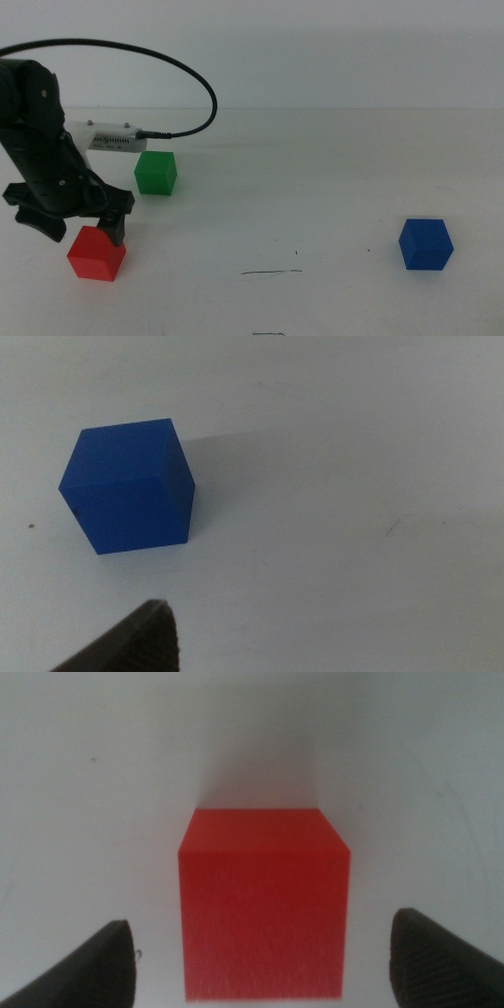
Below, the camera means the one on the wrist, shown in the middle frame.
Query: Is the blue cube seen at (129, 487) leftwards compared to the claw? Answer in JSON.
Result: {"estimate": true}
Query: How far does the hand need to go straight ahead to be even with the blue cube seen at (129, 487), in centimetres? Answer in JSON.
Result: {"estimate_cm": 15.9}
